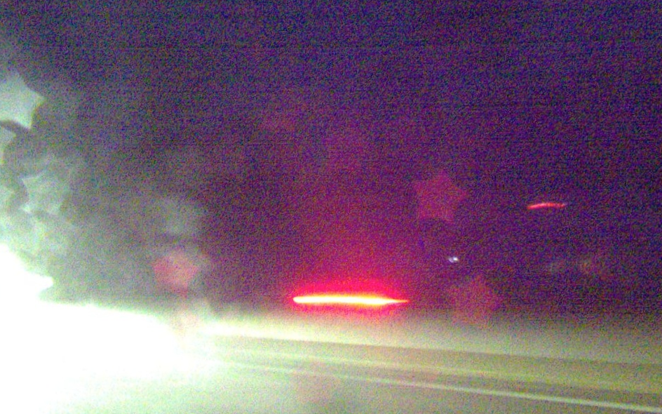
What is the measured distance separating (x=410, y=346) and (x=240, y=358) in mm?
3156

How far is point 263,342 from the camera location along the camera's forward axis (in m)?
12.2

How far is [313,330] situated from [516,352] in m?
3.33

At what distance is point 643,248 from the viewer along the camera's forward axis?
123 ft

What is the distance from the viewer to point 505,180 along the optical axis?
47156 mm

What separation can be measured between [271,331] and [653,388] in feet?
19.3

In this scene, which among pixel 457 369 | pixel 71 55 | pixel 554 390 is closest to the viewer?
pixel 71 55

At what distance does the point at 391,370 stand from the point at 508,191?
37.9m

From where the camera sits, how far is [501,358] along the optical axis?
32.7 ft

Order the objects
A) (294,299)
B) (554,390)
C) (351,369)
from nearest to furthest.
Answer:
(554,390) < (351,369) < (294,299)

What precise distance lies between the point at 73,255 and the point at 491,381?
5853 cm

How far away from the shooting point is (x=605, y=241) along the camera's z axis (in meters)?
39.1

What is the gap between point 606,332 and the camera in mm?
9407

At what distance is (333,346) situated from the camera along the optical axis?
11.4 m

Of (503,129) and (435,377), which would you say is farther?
(503,129)

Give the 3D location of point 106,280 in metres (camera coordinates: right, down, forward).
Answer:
(-20.49, 6.47, 61.64)

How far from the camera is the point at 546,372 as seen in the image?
9537mm

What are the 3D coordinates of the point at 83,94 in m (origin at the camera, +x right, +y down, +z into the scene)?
(-0.74, -0.33, 2.02)

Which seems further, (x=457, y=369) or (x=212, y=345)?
(x=212, y=345)

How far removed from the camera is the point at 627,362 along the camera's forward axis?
920 cm

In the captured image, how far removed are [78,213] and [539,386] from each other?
60.4 metres

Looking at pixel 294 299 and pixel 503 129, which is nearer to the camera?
pixel 294 299

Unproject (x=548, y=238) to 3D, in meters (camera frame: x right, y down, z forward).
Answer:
(14.11, 2.12, 49.03)
